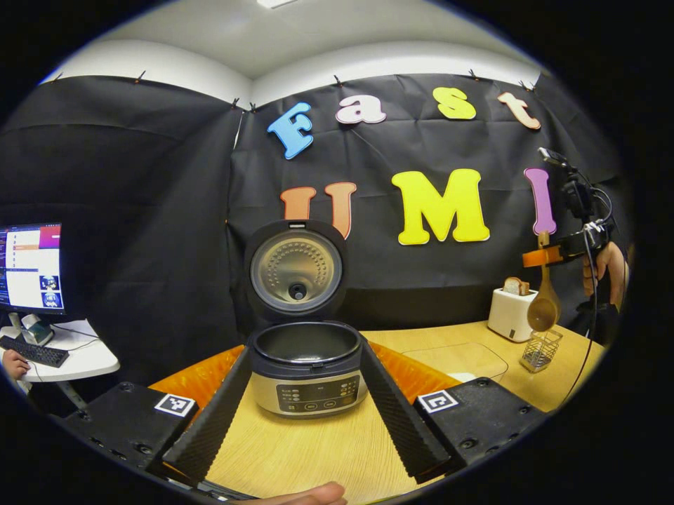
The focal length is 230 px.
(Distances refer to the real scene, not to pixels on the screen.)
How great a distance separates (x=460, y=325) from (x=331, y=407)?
1.985ft

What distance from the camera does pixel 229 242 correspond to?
90.2 centimetres

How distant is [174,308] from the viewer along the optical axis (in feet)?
2.280

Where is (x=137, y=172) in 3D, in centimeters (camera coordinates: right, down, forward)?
(-75.6, -36.4, 54.9)

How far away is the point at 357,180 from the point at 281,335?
0.656 metres

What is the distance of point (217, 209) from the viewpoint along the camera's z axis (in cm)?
88.0

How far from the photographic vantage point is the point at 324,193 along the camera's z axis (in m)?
0.830

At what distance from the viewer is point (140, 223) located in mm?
600

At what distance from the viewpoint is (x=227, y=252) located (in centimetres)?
90.9

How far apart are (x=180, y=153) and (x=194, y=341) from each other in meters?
0.952

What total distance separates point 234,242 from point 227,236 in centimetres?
5.1

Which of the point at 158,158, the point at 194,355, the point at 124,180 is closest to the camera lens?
the point at 124,180

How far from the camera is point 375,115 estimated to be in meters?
0.753

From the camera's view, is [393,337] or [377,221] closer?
[393,337]

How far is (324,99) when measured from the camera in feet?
2.757

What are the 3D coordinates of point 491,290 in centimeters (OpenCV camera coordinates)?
(53.9, 14.4, 62.3)

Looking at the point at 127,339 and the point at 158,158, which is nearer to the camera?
the point at 127,339

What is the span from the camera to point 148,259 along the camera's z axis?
0.629 m

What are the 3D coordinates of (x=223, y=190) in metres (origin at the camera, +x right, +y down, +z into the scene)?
(-0.523, -0.336, 0.908)

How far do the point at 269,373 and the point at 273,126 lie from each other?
114.2cm

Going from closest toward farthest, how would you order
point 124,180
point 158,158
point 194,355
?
point 124,180 < point 158,158 < point 194,355

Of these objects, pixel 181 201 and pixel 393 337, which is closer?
pixel 393 337

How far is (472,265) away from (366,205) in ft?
1.437
